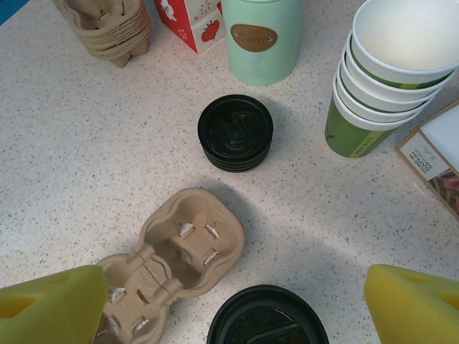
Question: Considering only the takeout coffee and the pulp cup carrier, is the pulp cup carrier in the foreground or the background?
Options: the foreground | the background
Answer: the background

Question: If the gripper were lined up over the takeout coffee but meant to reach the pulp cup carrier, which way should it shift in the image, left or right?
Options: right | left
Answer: left

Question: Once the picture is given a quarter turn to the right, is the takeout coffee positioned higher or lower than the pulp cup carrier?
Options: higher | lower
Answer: lower

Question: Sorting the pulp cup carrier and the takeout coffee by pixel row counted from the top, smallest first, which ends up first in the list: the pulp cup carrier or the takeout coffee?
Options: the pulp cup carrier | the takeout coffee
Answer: the pulp cup carrier

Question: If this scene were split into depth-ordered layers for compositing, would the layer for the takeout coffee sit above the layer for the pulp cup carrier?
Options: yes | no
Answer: yes

